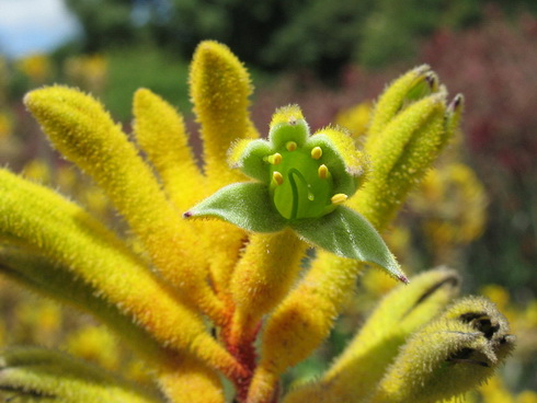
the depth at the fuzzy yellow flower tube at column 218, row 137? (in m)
0.137 m
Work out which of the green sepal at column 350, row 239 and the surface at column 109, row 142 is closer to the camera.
the green sepal at column 350, row 239
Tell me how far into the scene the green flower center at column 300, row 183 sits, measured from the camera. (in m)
0.116 m
